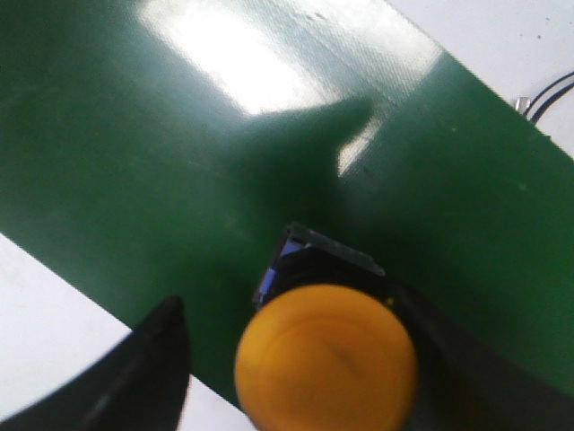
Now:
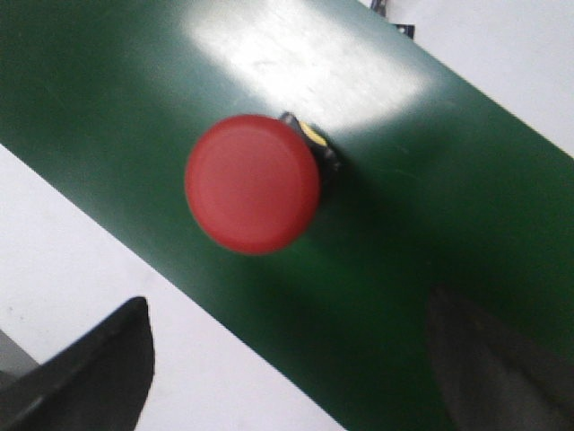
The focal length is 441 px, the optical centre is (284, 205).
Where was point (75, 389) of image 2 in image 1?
on the gripper
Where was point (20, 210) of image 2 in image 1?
[56, 317]
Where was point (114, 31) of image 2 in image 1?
[252, 161]
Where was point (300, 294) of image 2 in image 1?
out of view
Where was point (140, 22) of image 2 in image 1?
[288, 153]
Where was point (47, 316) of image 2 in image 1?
out of view
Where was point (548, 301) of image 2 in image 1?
out of view
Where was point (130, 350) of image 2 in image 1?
on the gripper
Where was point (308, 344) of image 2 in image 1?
out of view
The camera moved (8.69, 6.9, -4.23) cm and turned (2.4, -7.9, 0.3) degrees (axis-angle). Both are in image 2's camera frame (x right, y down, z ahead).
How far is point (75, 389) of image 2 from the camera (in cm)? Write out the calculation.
In image 1: it moves with the camera, so can't triangulate
Depth: about 7.6 cm
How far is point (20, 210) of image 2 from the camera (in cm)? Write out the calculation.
In image 1: (56, 317)
Lens distortion: small
Corrected for the turn = (56, 317) rotated by (-2.4, 7.9, -0.3) degrees = (127, 331)
Shift in y = 331 - 210 = 121 px
Pixels from centre = 331 - 205 = 126 px
Depth = (focal length * move down - pixels from centre * move ahead) / shift = (441 * 6.9 - 126 * (-4.23)) / 121 = (3042.9 - (-532.98)) / 121 = 3575.88 / 121 = 29.6 cm
